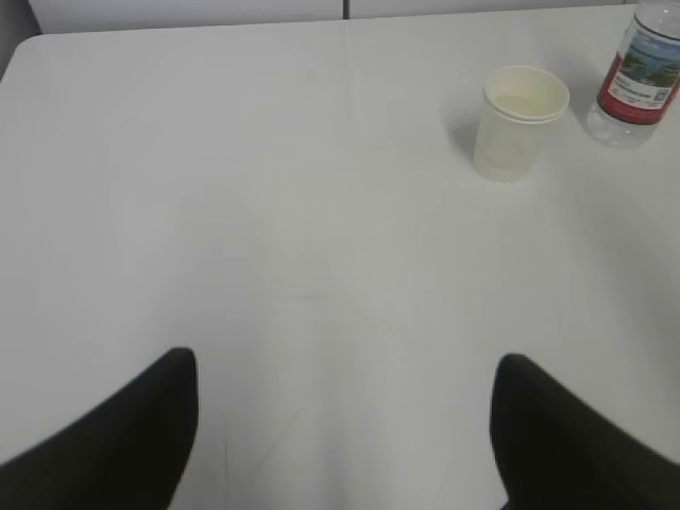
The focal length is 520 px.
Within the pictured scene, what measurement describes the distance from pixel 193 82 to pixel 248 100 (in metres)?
0.08

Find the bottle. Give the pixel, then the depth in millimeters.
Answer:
(641, 81), 486 millimeters

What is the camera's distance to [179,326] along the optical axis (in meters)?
0.40

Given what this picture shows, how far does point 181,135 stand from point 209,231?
0.479 ft

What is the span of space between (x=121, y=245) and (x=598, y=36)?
636 mm

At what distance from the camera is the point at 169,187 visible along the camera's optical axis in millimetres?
497

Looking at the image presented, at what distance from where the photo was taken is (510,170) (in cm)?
48.7

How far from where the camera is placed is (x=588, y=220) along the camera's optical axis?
1.535ft

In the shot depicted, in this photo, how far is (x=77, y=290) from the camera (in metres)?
0.42

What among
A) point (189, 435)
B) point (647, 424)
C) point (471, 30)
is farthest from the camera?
point (471, 30)

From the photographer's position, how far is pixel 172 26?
71.4 centimetres

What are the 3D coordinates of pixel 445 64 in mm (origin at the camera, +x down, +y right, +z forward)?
(-213, 130, 646)

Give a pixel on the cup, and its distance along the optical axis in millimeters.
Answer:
[517,125], 444 millimeters

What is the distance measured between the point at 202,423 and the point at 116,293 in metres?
0.14

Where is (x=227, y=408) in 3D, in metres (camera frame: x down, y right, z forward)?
(0.115, -0.075, 0.352)

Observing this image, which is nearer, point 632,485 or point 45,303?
point 632,485

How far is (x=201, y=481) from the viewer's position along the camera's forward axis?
0.32 meters

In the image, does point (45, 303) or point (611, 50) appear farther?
point (611, 50)

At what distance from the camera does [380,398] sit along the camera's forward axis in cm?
35.6
